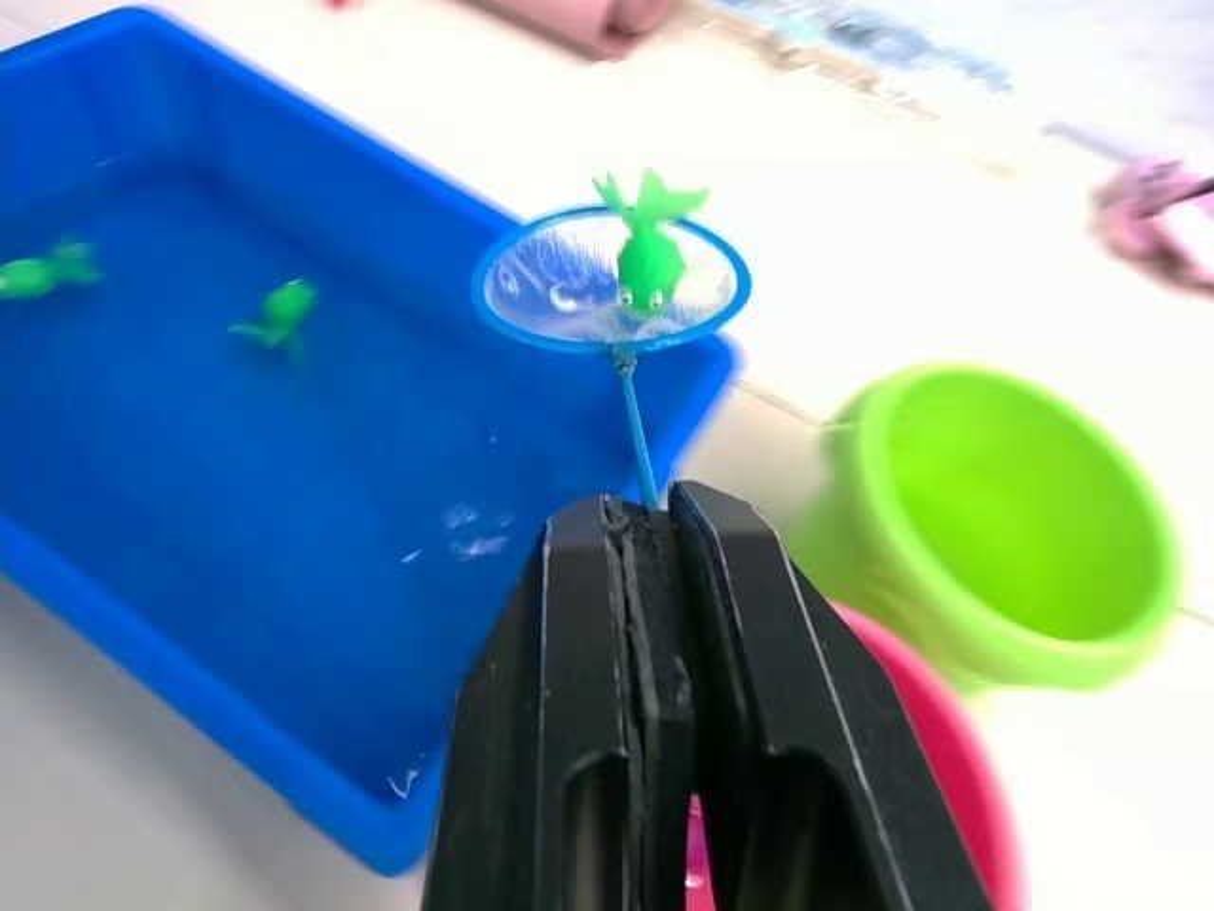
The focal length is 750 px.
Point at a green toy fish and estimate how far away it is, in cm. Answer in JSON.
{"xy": [289, 304], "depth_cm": 29.8}
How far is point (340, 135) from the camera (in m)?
0.281
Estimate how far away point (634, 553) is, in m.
0.076
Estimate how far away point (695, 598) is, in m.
0.071
